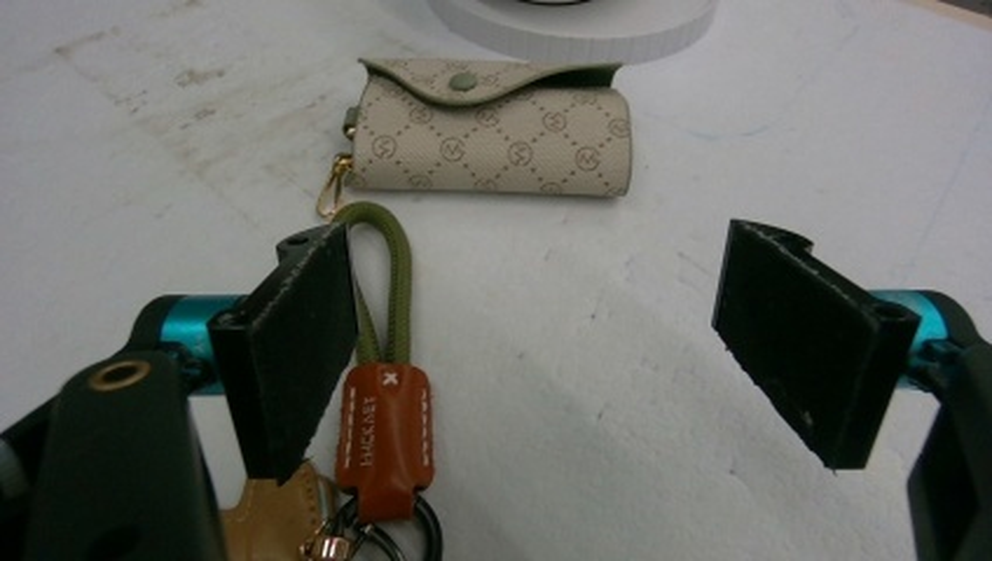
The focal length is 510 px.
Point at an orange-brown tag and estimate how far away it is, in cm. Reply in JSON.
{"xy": [384, 468], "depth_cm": 12.3}
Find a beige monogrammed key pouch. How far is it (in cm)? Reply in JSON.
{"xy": [464, 125], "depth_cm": 18.1}
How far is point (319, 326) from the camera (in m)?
0.09
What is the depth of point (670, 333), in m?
0.16
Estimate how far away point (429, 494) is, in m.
0.13
